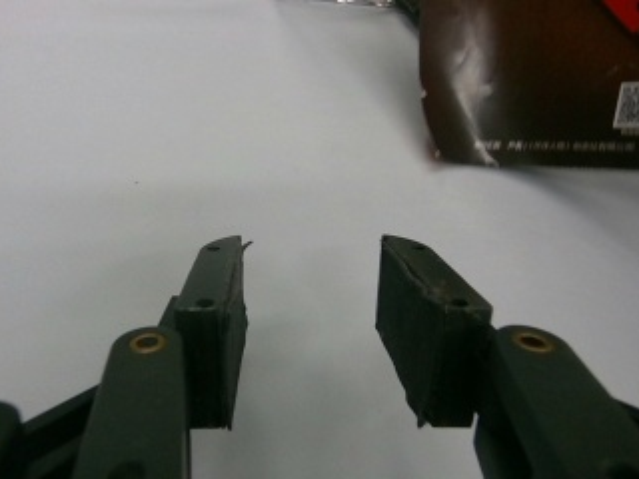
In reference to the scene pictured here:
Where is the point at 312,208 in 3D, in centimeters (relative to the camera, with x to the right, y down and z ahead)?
(-0.3, -1.1, 16.0)

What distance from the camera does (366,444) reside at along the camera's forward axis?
116 millimetres

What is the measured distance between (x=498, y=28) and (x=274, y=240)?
5.13 inches

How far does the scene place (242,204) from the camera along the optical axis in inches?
5.94

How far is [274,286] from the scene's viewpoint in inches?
5.34

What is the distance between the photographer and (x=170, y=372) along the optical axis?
5.9 cm

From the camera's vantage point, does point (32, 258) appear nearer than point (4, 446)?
No

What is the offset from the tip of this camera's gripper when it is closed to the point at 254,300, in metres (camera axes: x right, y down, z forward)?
(-0.018, 0.011, 0.017)

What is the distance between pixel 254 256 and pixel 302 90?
0.097 meters

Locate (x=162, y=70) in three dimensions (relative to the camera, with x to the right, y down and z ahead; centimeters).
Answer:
(-6.8, -7.3, 18.0)

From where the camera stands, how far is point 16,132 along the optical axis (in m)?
0.140

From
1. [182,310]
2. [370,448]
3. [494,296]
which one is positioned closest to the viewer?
[182,310]

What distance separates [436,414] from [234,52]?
0.184 meters

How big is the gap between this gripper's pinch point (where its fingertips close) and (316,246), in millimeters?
36

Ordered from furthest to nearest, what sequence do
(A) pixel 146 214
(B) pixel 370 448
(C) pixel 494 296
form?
(C) pixel 494 296 → (A) pixel 146 214 → (B) pixel 370 448

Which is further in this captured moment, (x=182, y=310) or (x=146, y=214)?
(x=146, y=214)

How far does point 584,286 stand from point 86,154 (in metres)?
0.194

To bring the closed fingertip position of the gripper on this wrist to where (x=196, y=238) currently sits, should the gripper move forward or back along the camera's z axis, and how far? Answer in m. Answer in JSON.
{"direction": "forward", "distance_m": 0.023}

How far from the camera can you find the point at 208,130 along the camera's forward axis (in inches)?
6.58

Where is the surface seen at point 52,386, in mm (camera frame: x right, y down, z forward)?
(-65, 36, 100)

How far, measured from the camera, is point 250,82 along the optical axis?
19.3 centimetres

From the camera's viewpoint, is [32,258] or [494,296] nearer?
[32,258]

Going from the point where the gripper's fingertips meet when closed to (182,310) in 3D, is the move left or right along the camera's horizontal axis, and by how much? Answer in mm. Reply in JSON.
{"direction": "left", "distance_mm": 21}

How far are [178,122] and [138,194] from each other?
4.0cm

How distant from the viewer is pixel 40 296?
0.111 metres

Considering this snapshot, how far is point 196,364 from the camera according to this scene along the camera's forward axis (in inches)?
2.75

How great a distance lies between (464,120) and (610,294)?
0.299ft
